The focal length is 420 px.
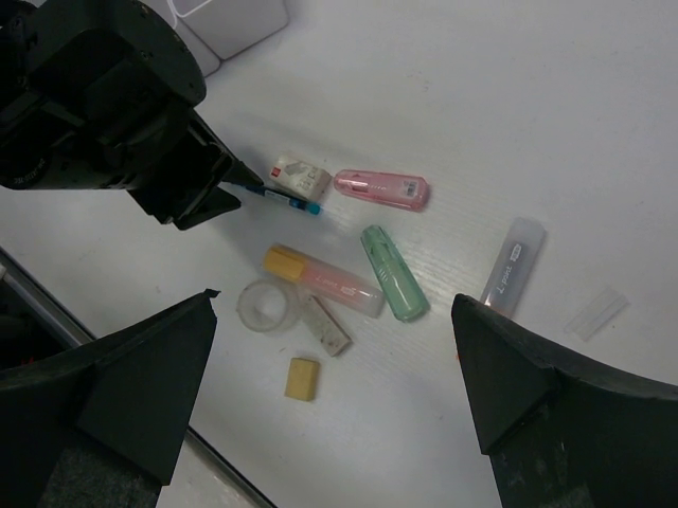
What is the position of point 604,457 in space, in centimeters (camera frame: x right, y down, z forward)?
(3.8, 3.1, 6.1)

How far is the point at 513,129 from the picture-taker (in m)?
0.34

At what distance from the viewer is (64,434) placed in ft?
0.24

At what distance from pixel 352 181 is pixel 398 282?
0.10 meters

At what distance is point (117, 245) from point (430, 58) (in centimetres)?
39.2

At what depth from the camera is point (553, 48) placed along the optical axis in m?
0.34

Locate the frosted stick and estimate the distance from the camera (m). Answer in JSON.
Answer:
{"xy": [512, 266], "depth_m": 0.301}

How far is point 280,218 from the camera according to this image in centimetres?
39.9

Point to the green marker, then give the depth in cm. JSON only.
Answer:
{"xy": [395, 274], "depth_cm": 33.6}

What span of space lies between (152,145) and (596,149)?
12.13 inches

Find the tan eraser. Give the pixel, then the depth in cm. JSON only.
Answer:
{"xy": [302, 378], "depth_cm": 34.4}

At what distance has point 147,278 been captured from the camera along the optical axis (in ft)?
1.46

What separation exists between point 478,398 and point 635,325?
0.22 m

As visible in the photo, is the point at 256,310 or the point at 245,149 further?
the point at 245,149

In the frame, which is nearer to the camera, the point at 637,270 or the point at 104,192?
the point at 637,270

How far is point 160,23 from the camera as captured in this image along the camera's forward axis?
209 mm

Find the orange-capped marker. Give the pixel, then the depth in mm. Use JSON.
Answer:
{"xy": [322, 280], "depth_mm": 357}

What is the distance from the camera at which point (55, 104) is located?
19.1cm

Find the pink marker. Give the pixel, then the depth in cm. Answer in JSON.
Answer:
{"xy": [381, 188], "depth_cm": 35.4}

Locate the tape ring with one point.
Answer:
[269, 306]

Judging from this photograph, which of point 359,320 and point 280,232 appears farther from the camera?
point 280,232

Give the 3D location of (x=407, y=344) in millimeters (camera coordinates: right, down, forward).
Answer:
(47, 74, 328)

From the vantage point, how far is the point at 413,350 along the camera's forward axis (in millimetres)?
326
